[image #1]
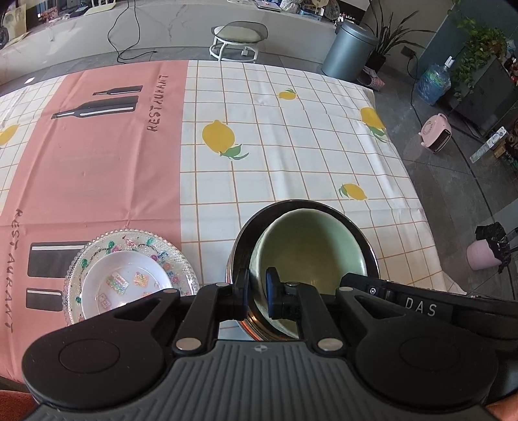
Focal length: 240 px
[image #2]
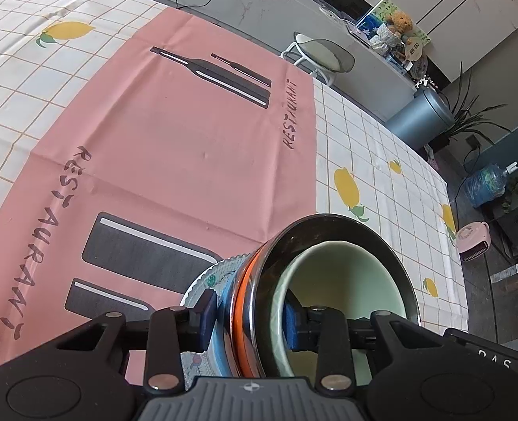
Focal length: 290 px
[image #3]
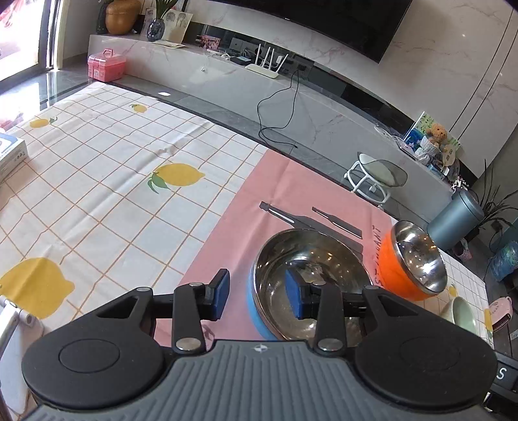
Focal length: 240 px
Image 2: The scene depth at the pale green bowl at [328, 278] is 0.167 m.
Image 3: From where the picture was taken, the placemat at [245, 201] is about 0.331 m away.
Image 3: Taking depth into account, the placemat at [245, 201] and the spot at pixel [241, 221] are 0.039 m apart.
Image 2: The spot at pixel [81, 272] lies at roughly 0.175 m from the camera.
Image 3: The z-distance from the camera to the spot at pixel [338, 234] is 0.348 m.
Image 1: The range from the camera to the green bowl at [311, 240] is 0.190 m.
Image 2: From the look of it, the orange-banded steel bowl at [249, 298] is 0.112 m from the camera.
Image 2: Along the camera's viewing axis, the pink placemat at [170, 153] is 0.259 m out.
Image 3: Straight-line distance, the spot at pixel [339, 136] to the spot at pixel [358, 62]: 0.516 m.
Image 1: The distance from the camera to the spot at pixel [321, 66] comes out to 1.320 m.
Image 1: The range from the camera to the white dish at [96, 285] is 0.190 m.
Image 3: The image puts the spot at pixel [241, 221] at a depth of 0.303 m.
